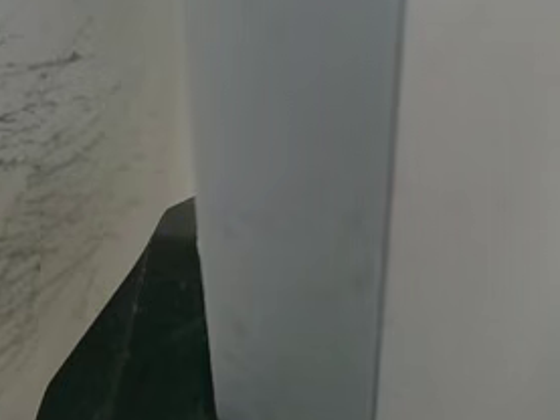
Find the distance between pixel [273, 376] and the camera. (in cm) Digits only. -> 5.8
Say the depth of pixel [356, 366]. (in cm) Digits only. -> 5.4
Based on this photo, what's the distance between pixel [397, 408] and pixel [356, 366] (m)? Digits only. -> 0.004
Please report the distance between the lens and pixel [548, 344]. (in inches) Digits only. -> 2.1
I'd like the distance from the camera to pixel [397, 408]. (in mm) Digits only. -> 55
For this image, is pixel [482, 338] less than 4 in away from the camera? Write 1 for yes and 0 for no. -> 1
